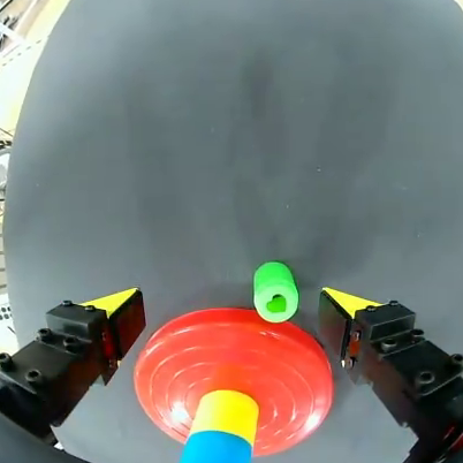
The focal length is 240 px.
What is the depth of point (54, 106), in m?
0.20
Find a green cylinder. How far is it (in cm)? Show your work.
Position in the image: (274, 289)
Edges: (253, 291), (297, 291)
Apparent span = 297 - 253 = 44 px
Actual span ~ 2.3 cm
Distance = focal length * actual span / apparent span = 240 * 2.3 / 44 = 12.5 cm
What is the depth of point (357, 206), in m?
0.17
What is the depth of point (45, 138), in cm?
20.1
